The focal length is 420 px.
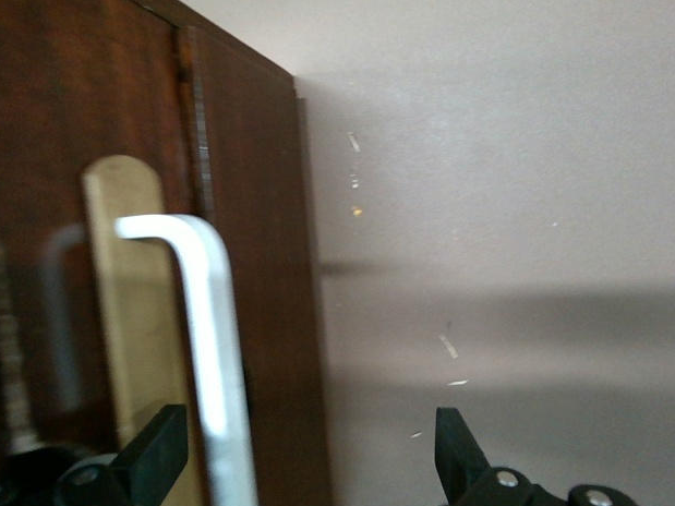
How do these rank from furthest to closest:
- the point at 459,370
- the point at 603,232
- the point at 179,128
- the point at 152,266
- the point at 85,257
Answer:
the point at 459,370 > the point at 603,232 > the point at 179,128 > the point at 152,266 > the point at 85,257

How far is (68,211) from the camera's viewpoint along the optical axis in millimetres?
123

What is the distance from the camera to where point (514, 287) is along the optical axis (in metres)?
0.245

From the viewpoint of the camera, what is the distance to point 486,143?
0.792 feet

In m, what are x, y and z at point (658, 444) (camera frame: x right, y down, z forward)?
(0.176, 0.105, 0.229)

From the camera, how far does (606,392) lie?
0.234 metres

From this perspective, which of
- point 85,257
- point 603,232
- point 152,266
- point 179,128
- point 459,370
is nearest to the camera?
point 85,257

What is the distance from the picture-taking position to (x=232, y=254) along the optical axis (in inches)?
7.61

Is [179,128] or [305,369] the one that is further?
[305,369]

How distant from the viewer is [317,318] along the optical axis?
11.20 inches

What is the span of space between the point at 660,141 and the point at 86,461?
0.922ft

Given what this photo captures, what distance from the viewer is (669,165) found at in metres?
0.213

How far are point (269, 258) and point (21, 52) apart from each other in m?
0.135

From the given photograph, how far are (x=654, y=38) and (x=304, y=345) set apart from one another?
0.813 ft

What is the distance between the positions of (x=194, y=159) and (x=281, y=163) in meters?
0.074

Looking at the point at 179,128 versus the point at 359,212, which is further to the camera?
the point at 359,212

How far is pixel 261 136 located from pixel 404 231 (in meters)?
0.103

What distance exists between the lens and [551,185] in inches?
9.15

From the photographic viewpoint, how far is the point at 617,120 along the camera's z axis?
219 millimetres

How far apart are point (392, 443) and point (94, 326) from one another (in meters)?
0.216

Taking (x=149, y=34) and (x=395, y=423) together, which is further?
(x=395, y=423)

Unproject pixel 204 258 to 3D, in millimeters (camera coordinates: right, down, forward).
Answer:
(-41, 2, 131)

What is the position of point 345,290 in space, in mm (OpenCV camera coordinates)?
(5, 25, 280)
